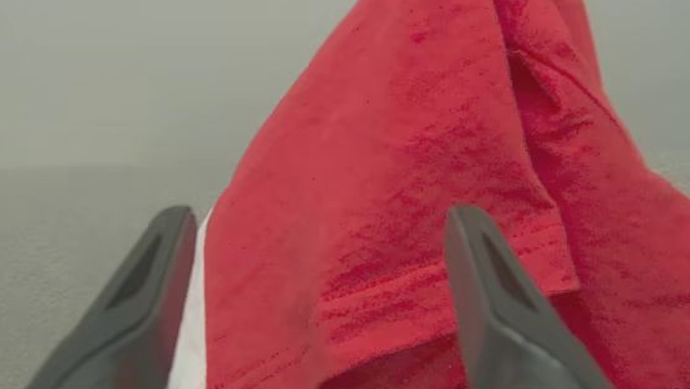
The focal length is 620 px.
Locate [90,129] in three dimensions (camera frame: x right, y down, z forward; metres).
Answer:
(-0.375, -0.095, 0.888)

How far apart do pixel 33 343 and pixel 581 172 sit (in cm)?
25.3

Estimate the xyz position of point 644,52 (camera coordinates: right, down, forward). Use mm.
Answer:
(298, -143, 626)

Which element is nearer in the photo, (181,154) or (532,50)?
(532,50)

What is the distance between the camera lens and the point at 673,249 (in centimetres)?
17.0

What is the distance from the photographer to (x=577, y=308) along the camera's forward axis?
17.3 cm

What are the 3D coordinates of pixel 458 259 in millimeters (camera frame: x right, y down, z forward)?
(17, 10, 97)

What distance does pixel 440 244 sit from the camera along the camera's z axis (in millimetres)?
164

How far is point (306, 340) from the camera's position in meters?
0.173

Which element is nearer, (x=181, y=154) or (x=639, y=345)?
(x=639, y=345)

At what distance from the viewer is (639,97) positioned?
0.651 m

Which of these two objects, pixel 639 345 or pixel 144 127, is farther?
pixel 144 127

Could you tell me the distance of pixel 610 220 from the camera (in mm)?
169

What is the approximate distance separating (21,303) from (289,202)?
207mm

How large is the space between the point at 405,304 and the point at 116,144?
0.815 m

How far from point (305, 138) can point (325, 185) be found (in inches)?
0.88

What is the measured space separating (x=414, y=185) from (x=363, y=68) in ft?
0.131

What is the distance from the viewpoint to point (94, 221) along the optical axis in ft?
1.302

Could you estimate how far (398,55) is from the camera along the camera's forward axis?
0.170m

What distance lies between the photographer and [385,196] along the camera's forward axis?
164 millimetres

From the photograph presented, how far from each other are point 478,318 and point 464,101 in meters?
0.090
